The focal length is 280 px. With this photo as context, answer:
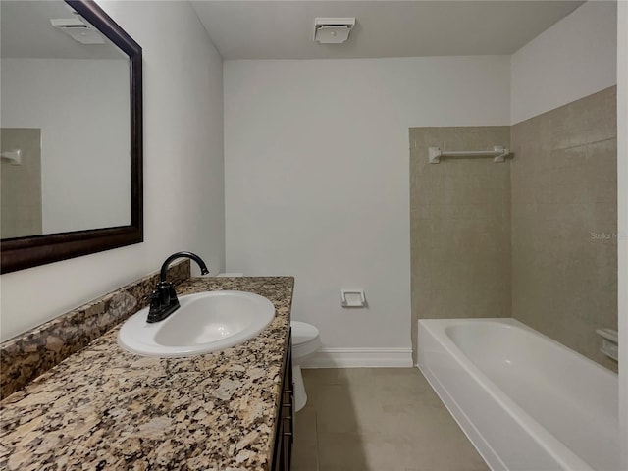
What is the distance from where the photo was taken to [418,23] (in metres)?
1.82

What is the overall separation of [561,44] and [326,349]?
266 cm

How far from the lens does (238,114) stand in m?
2.28

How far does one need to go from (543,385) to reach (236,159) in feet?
8.75

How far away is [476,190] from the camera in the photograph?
2270 millimetres

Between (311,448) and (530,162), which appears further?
(530,162)

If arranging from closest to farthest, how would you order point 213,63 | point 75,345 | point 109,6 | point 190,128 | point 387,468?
point 75,345, point 109,6, point 387,468, point 190,128, point 213,63

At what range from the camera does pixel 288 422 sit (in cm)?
103

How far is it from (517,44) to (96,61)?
2632 mm

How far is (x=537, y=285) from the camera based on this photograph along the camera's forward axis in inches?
80.2

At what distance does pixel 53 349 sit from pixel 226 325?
0.53 m

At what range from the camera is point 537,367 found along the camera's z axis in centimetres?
193

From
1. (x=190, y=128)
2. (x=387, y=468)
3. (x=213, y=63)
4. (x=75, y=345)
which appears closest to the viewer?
(x=75, y=345)

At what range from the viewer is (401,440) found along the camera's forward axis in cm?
156

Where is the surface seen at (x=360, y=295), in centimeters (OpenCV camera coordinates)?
(37, 49, 229)

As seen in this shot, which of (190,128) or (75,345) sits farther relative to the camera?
(190,128)

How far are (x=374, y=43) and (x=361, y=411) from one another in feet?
8.19

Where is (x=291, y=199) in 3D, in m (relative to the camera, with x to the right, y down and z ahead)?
(-0.18, -0.29, 2.30)

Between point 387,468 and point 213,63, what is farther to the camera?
point 213,63

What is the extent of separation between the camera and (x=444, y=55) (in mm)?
2221

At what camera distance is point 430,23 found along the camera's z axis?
5.99ft

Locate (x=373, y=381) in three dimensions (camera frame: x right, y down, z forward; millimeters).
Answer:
(440, 1080, 2107)

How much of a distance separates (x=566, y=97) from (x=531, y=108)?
29 cm
